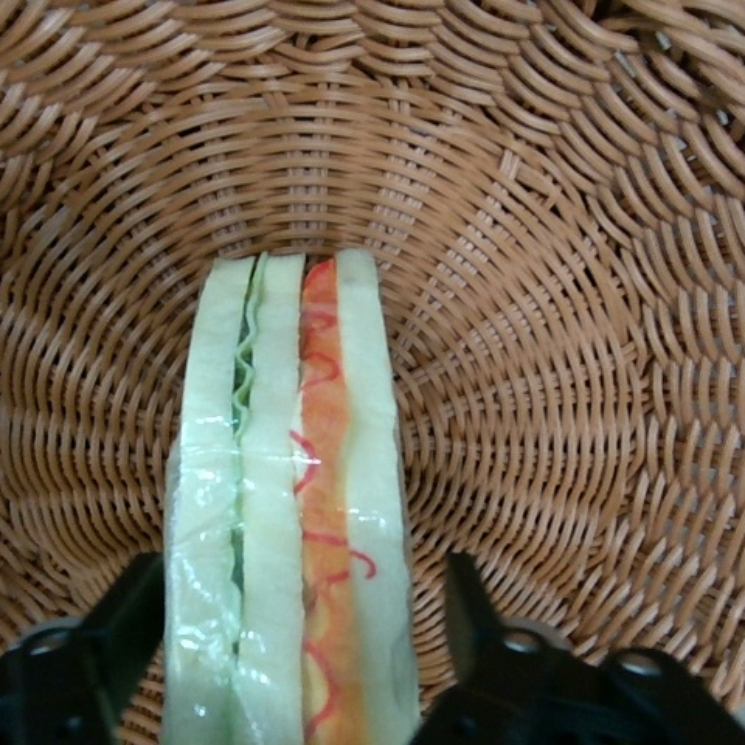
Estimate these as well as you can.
**Question:** Depth estimate for the sandwich seen at 287,497, please. A rough figure will do. Spell it out.
**Answer:** Thirteen centimetres

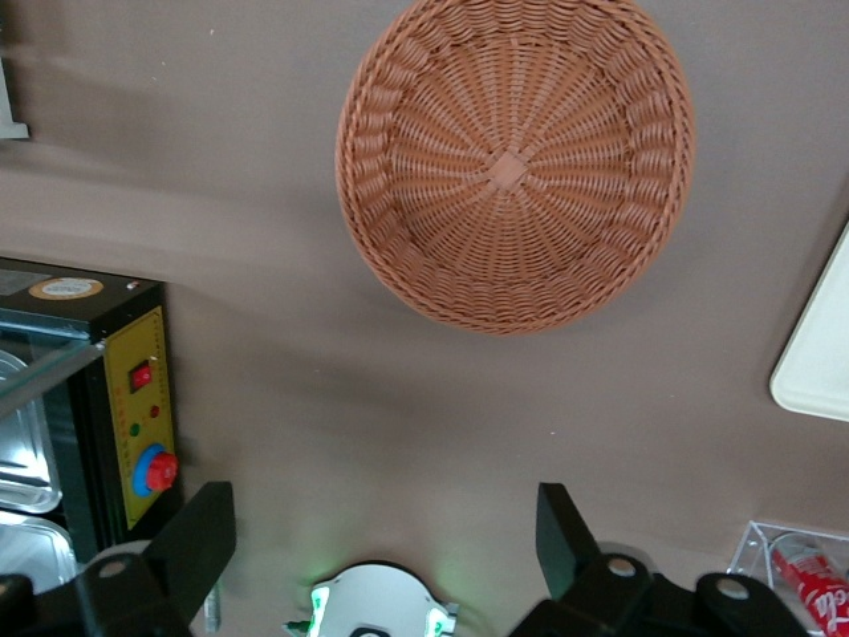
**Question:** Depth estimate for the empty basket seen at 514,167, please. A rough figure will do. Spell it out.
**Answer:** Forty-seven centimetres

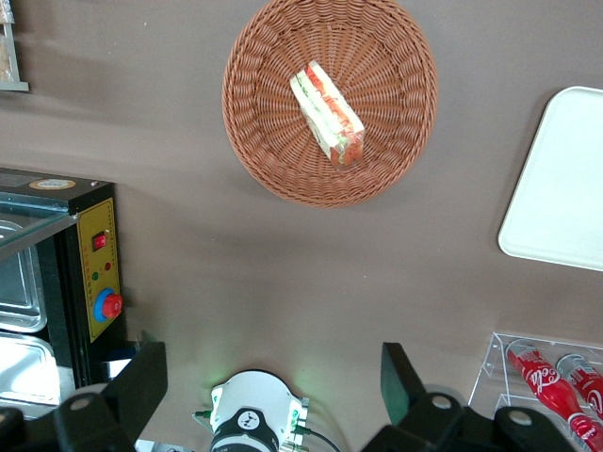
**Question:** Depth estimate for the basket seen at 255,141, please. A rough figure will do. Spell it out.
**Answer:** Fifty-five centimetres

